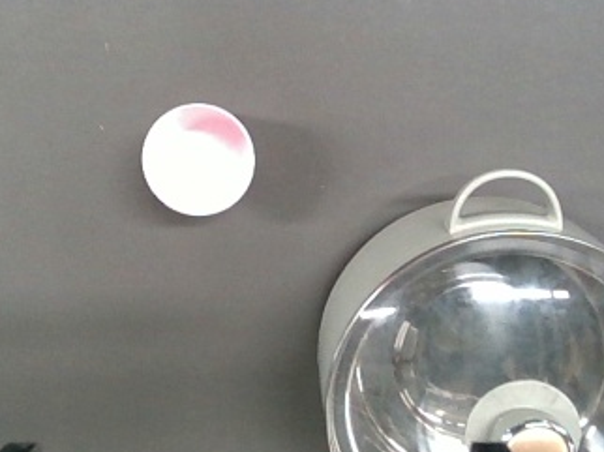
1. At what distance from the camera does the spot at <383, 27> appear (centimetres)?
55 centimetres
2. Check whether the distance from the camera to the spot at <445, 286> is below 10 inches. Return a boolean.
false
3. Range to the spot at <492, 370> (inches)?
23 inches
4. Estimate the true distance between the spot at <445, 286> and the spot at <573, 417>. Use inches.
6 inches
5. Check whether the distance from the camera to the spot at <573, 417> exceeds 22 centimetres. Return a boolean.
true
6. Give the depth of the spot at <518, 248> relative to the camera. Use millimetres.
462 millimetres
